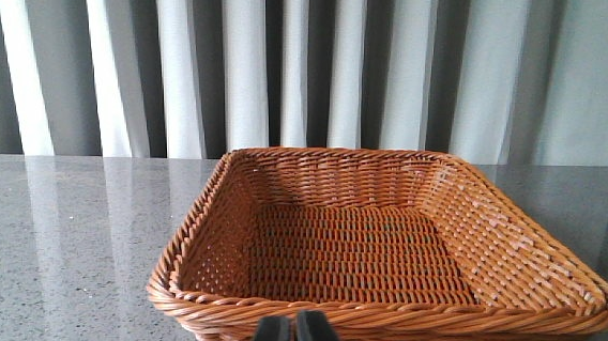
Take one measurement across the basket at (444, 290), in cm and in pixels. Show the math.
Real size ≈ 24.2 cm
Opposite edges: (157, 263), (602, 280)
Size in the image = √((602 − 157)² + (280 − 263)²) = 445 px
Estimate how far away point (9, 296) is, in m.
0.39
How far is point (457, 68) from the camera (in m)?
0.76
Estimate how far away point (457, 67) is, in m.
0.76
